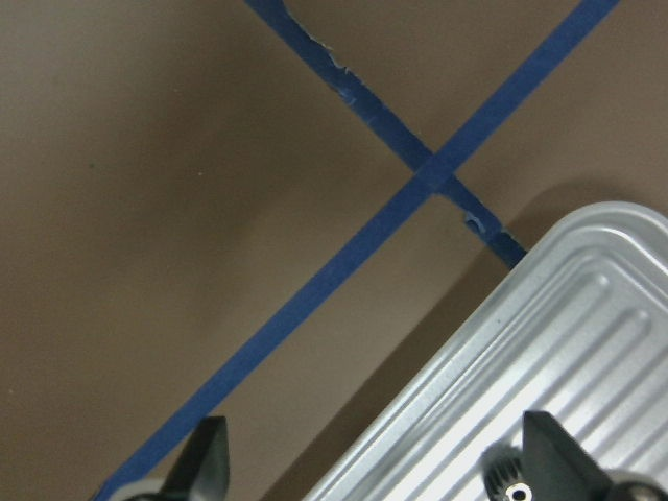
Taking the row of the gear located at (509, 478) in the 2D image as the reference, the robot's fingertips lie above it.
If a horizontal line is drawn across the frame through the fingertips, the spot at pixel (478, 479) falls below it.
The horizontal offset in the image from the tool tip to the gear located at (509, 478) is 5.2 cm right.
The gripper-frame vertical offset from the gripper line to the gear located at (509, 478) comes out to 2.7 cm down.
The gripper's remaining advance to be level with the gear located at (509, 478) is 1.5 cm.
